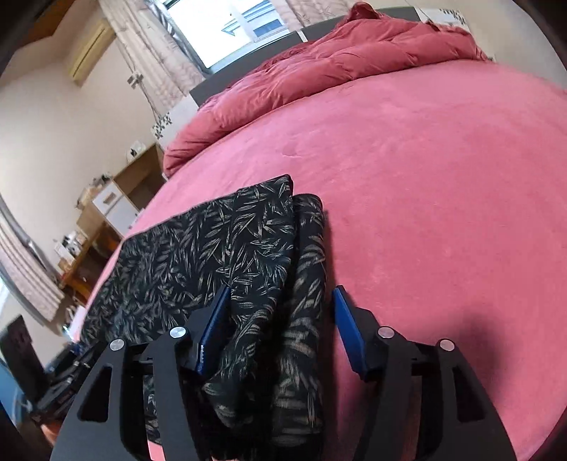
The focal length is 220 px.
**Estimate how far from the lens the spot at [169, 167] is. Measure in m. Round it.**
0.97 meters

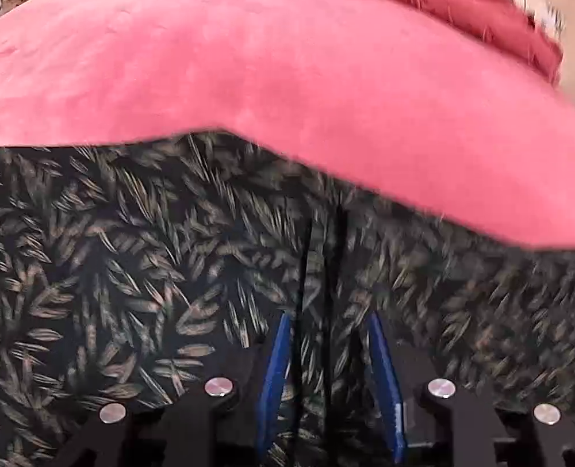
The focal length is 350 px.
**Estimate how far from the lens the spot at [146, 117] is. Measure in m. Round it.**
0.21 meters

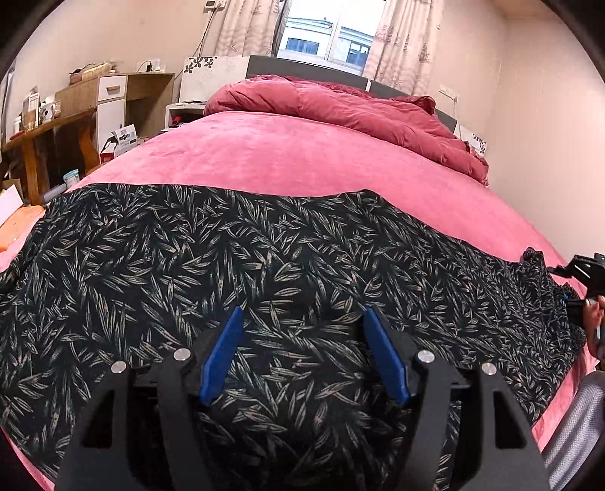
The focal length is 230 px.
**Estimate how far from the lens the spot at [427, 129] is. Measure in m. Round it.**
1.26 meters

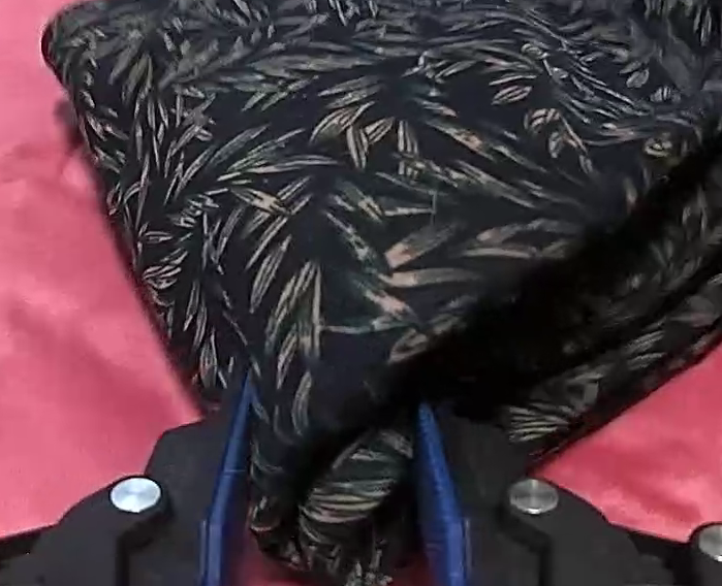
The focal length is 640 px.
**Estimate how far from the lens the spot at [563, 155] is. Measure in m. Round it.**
0.13 meters

